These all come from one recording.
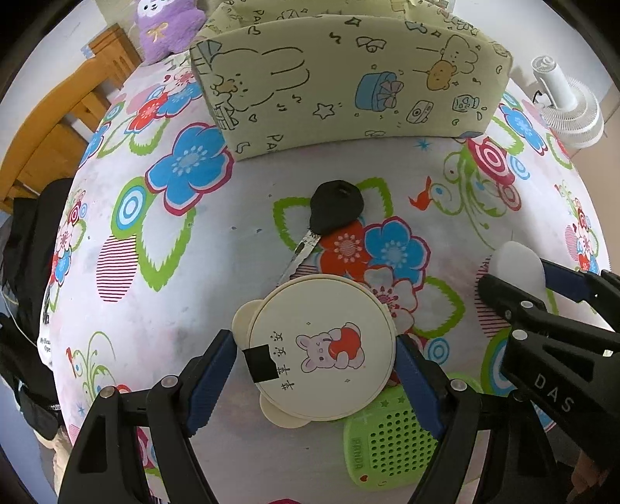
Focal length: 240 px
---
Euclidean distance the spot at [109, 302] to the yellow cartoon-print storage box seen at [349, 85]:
22.1 cm
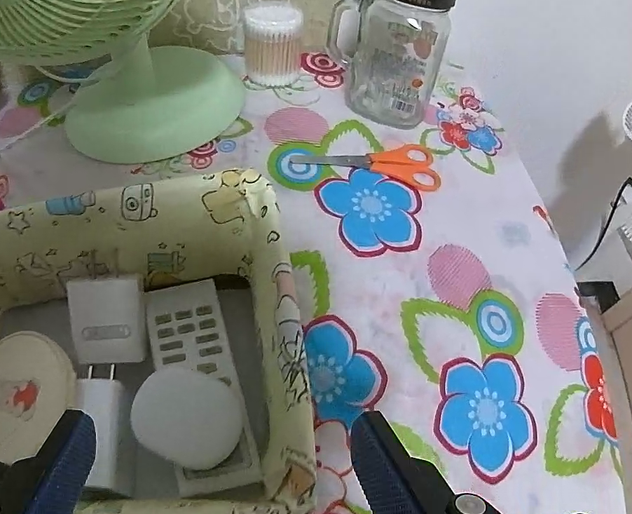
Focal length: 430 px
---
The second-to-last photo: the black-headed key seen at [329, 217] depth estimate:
13.6 cm
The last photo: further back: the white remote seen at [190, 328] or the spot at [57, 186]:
the spot at [57, 186]
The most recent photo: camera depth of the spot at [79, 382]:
18.3 cm
